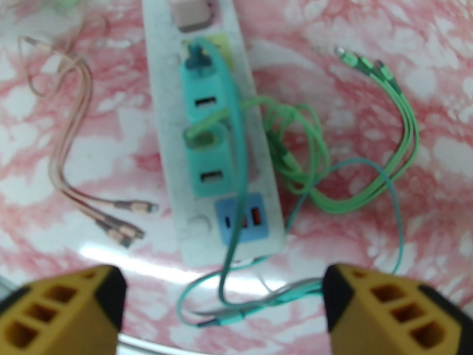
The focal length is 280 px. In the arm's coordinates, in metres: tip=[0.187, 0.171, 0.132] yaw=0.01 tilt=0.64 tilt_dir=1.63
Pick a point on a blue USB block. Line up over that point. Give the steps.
Blue USB block: pixel (245, 219)
Going straight down, the gripper lands at: (234, 242)
Offset right in the picture ≈ 0.008 m
Offset up in the picture ≈ 0.017 m
Picture right, in the arm's axes = (cos(yaw), sin(yaw)) = (cos(0.01), sin(0.01)) = (1.000, 0.010)
Picture up, in the arm's axes = (-sin(yaw), cos(yaw)) = (-0.010, 1.000)
Move = offset right * picture right + offset up * picture up = 0.008 * (1.000, 0.010) + 0.017 * (-0.010, 1.000) = (0.008, 0.017) m
Target = tip + move = (0.187, 0.171) + (0.008, 0.017) = (0.195, 0.188) m
Distance to move = sqrt(0.008^2 + 0.017^2) = 0.019 m
Already lined up (within 0.02 m)? 0.019 < 0.02, so yes
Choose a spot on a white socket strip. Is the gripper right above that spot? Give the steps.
White socket strip: pixel (162, 145)
Going straight down, the gripper lands at: (234, 242)
Offset right in the picture ≈ -0.050 m
Offset up in the picture ≈ 0.070 m
Picture right, in the arm's axes = (cos(yaw), sin(yaw)) = (cos(0.01), sin(0.01)) = (1.000, 0.010)
Picture up, in the arm's axes = (-sin(yaw), cos(yaw)) = (-0.010, 1.000)
Move = offset right * picture right + offset up * picture up = -0.050 * (1.000, 0.010) + 0.070 * (-0.010, 1.000) = (-0.051, 0.070) m
Target = tip + move = (0.187, 0.171) + (-0.051, 0.070) = (0.136, 0.241) m
Distance to move = sqrt((-0.051)^2 + 0.070^2) = 0.087 m
Lined up (within 0.02 m)? 0.087 >= 0.02, so no
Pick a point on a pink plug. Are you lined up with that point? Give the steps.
Pink plug: pixel (188, 6)
Going straight down, the gripper lands at: (234, 242)
Offset right in the picture ≈ -0.027 m
Offset up in the picture ≈ 0.160 m
Picture right, in the arm's axes = (cos(yaw), sin(yaw)) = (cos(0.01), sin(0.01)) = (1.000, 0.010)
Picture up, in the arm's axes = (-sin(yaw), cos(yaw)) = (-0.010, 1.000)
Move = offset right * picture right + offset up * picture up = -0.027 * (1.000, 0.010) + 0.160 * (-0.010, 1.000) = (-0.029, 0.160) m
Target = tip + move = (0.187, 0.171) + (-0.029, 0.160) = (0.158, 0.331) m
Distance to move = sqrt((-0.029)^2 + 0.160^2) = 0.163 m
Lined up (within 0.02 m)? 0.163 >= 0.02, so no
